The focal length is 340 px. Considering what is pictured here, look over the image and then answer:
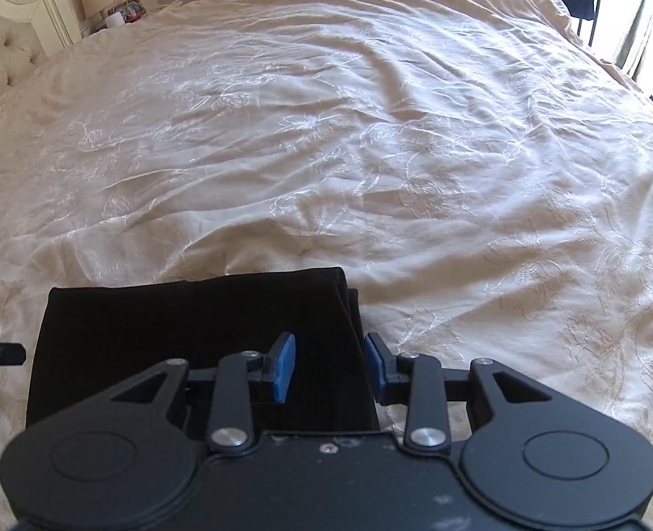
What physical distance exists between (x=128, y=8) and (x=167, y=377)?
7.075ft

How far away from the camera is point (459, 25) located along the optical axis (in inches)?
20.35

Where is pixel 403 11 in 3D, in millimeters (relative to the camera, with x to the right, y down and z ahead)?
(168, -556, 573)

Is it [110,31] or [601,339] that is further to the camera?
[110,31]

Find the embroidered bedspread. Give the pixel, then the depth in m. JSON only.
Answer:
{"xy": [366, 164], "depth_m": 0.300}

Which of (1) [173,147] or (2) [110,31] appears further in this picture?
(2) [110,31]

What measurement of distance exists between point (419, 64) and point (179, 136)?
341 mm

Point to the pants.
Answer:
(184, 331)

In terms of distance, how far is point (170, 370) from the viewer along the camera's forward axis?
0.270 feet

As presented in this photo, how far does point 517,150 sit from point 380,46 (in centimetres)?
30.0

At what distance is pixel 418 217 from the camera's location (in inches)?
10.23

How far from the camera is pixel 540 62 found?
412mm

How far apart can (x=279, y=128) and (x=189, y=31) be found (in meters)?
0.708

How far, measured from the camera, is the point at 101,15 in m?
1.142

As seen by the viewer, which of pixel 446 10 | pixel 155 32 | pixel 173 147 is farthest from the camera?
pixel 155 32

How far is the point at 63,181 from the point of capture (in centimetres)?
39.0

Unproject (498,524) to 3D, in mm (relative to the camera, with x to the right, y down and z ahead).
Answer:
(25, 39, 34)

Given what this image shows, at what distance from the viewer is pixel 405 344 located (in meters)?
0.210

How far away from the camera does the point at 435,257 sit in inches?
9.38
